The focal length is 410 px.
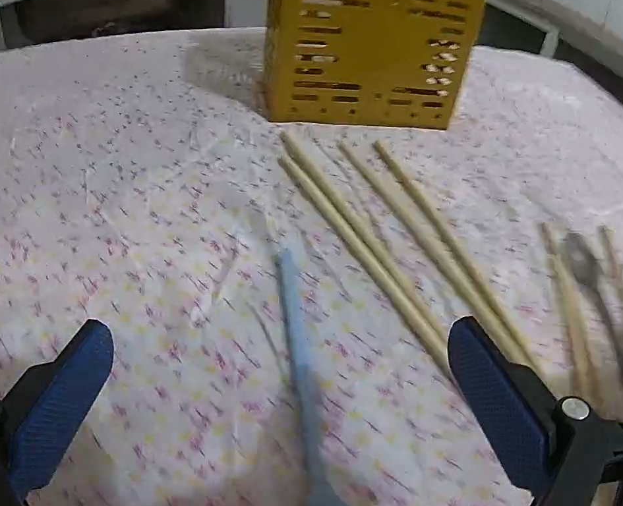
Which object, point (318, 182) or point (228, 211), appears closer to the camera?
point (228, 211)

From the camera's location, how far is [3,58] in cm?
31.9

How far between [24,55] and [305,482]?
475mm

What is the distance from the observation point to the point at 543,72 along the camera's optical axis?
18.94 inches

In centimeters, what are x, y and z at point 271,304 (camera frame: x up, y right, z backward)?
(-2.4, -1.8, -18.6)

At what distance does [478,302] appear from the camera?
7.90 inches

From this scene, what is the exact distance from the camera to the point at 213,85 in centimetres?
30.4

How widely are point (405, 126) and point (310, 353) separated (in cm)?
21.2

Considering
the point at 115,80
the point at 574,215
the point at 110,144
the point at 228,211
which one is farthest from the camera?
the point at 115,80

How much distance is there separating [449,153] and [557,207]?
0.096 m

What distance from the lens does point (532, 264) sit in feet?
0.746

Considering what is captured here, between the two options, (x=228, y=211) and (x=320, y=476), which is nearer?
(x=320, y=476)

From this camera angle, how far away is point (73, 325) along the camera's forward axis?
0.521 feet

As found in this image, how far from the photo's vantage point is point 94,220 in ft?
0.654

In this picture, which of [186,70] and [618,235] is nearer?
[618,235]

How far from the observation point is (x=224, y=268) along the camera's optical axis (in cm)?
19.5

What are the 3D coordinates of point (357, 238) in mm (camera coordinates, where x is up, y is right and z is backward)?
(7, 25, -218)

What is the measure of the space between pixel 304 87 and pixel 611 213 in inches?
10.86

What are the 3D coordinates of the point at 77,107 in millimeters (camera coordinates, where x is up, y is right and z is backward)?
(111, -181, -264)

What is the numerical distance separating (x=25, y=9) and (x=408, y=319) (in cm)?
98.3

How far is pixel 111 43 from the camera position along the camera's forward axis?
0.354 metres

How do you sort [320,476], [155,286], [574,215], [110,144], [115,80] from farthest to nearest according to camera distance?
1. [115,80]
2. [574,215]
3. [110,144]
4. [155,286]
5. [320,476]
